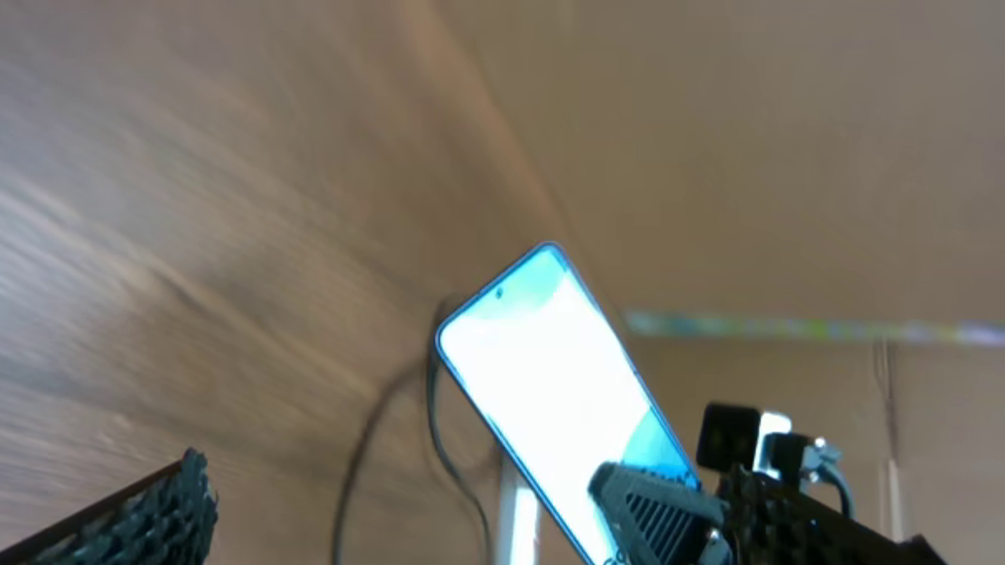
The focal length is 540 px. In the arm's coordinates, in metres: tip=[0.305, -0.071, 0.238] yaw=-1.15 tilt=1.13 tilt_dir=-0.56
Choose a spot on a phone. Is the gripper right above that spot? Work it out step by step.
Phone: at (534, 356)
Going straight down, the gripper lands: left of the picture
Error right in the picture ~ 0.149 m
Error up in the picture ~ 0.019 m
Picture right, in the arm's axes = (cos(yaw), sin(yaw)) = (cos(-1.15), sin(-1.15)) = (0.408, -0.913)
Picture up, in the arm's axes = (-sin(yaw), cos(yaw)) = (0.913, 0.408)
Move = error right * picture right + error up * picture up = 0.149 * (0.408, -0.913) + 0.019 * (0.913, 0.408) = (0.078, -0.128) m
Target = tip + move = (0.305, -0.071) + (0.078, -0.128) = (0.383, -0.199) m
Distance to move = sqrt(0.078**2 + (-0.128)**2) = 0.150 m
Lined up (within 0.02 m)? 0.150 >= 0.02, so no
